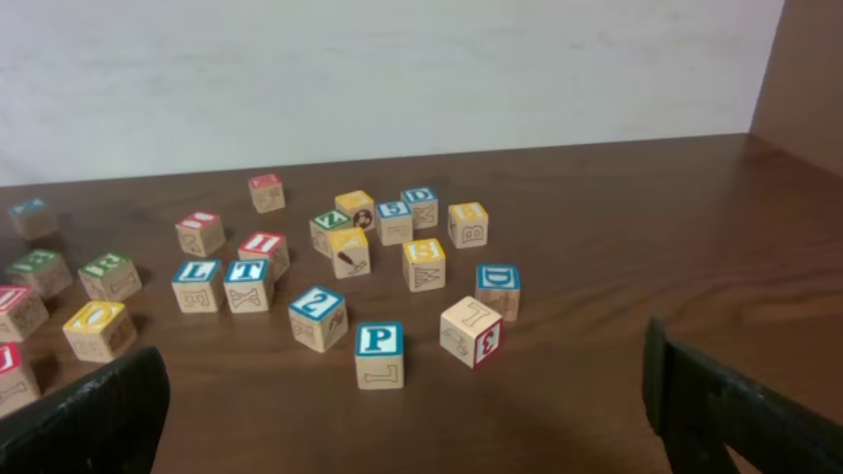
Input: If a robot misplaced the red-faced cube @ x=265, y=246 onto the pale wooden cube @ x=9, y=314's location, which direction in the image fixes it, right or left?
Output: Right.
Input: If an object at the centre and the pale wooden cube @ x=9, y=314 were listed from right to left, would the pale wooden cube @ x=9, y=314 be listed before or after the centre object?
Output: After.
